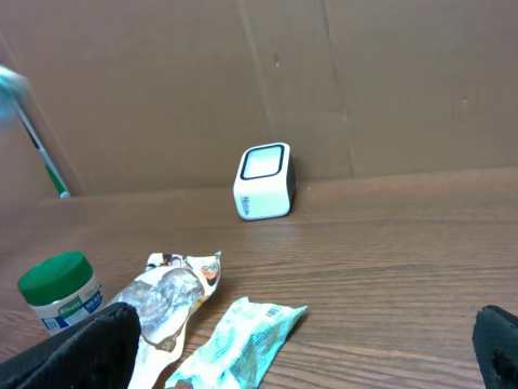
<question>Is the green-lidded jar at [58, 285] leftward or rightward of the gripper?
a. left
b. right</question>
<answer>a</answer>
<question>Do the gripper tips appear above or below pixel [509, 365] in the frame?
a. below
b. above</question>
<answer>b</answer>
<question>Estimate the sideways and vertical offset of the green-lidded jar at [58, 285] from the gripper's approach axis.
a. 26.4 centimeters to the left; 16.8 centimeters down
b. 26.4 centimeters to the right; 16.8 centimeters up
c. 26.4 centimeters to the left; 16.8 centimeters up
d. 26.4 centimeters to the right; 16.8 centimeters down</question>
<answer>a</answer>
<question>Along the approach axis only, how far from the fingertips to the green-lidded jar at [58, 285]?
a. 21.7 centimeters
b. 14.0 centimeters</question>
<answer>a</answer>
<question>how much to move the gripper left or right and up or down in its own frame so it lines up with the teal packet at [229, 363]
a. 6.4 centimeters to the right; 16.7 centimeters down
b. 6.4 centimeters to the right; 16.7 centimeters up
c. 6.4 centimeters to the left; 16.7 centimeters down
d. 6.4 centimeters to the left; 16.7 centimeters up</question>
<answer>c</answer>
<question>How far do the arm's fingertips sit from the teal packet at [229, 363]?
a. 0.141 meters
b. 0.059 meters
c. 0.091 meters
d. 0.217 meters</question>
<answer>d</answer>
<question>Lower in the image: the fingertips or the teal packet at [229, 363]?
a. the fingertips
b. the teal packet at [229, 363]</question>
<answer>b</answer>
